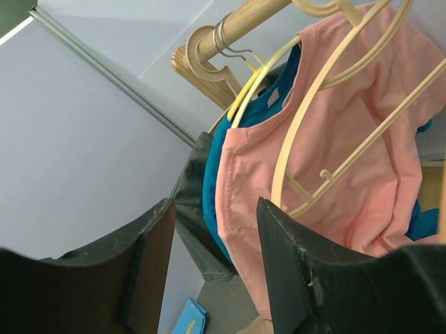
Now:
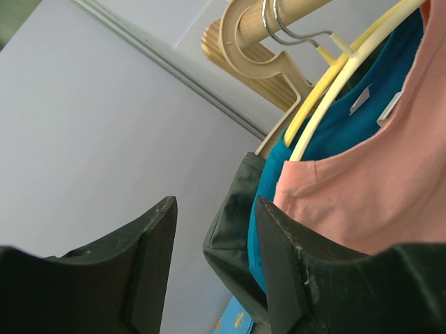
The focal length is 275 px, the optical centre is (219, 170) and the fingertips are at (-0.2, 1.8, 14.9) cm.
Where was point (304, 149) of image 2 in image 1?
[239, 120]
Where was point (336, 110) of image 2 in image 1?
[259, 102]
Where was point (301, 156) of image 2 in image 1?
[237, 125]
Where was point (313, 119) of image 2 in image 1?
[244, 102]
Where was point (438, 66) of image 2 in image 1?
[313, 76]
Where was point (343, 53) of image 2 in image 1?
[260, 66]
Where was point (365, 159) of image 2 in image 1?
[277, 130]
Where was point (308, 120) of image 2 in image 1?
[241, 104]
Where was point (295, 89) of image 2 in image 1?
[234, 91]
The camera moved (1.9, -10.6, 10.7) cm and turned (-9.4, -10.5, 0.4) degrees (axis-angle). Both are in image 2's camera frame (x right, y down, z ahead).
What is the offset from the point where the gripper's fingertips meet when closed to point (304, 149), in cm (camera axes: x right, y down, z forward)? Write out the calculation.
In image 1: (239, 120)
Lens distortion: small
With the camera's turn undone = (239, 120) rotated by (9.4, 10.5, -0.4) degrees = (293, 69)
Disparity in y = 69 − 149 = -80 px
Pixels from centre = 69 − 170 = -101 px
Depth = (focal length × move down − pixels from centre × move ahead) / disparity = (275 × (-10.6) − (-101) × 10.7) / (-80) = (-2915 − (-1080.7)) / (-80) = -1834.3 / (-80) = 22.9 cm
Right of the camera = (x − centre x) × depth / focal length = (304 − 219) × 22.9 / 275 = 7.1 cm
Down from the camera = (y − centre y) × depth / focal length = (149 − 170) × 22.9 / 275 = -1.7 cm
Offset = (right, down, depth) − fingertips = (7.1, -1.7, 22.9) − (-0.2, 1.8, 14.9) = (7.3, -3.5, 8.0) cm
If I closed now, would that point be between the fingertips? no
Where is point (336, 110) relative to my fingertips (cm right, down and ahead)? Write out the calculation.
In image 1: (259, 102)
Lens distortion: small
With the camera's turn undone = (259, 102) rotated by (9.4, 10.5, -0.4) degrees = (316, 46)
Disparity in y = 46 − 110 = -64 px
Pixels from centre = 46 − 170 = -124 px
Depth = (focal length × move down − pixels from centre × move ahead) / disparity = (275 × (-10.6) − (-124) × 10.7) / (-64) = (-2915 − (-1326.8)) / (-64) = -1588.2 / (-64) = 24.8 cm
Right of the camera = (x − centre x) × depth / focal length = (336 − 219) × 24.8 / 275 = 10.6 cm
Down from the camera = (y − centre y) × depth / focal length = (110 − 170) × 24.8 / 275 = -5.4 cm
Offset = (right, down, depth) − fingertips = (10.6, -5.4, 24.8) − (-0.2, 1.8, 14.9) = (10.8, -7.2, 9.9) cm
If I closed now, would that point be between the fingertips? no
